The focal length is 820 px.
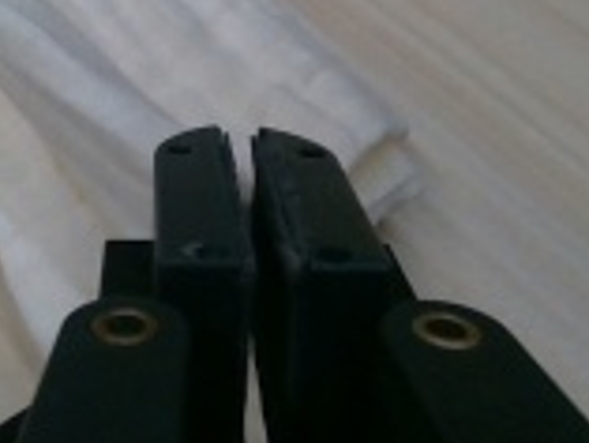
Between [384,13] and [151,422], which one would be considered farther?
[384,13]

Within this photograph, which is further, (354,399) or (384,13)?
(384,13)

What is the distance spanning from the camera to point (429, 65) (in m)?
0.169

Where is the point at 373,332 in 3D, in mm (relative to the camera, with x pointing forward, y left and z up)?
(74, -6, -9)

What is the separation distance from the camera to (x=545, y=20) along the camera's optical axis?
6.98 inches

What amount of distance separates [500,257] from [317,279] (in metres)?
0.088

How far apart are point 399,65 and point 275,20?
33mm

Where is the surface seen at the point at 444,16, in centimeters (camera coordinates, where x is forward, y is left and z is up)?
(17.4, -3.1, 4.3)

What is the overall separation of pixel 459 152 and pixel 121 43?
6.7cm

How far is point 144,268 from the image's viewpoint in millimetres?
84

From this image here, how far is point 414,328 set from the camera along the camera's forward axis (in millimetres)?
72

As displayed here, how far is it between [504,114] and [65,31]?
0.086 m

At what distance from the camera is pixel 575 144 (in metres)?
0.167

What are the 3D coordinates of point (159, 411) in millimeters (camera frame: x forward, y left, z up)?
(60, 10, -14)

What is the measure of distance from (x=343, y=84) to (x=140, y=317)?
0.080 meters

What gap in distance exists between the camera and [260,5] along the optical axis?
0.148m

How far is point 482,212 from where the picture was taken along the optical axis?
158mm

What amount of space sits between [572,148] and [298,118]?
6.1cm

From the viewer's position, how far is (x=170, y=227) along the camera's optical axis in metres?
0.080

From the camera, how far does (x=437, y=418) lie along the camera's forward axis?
0.062 m

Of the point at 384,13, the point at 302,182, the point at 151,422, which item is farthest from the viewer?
the point at 384,13

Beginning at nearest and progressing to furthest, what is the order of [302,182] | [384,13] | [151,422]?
[151,422]
[302,182]
[384,13]

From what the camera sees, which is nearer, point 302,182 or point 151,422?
point 151,422
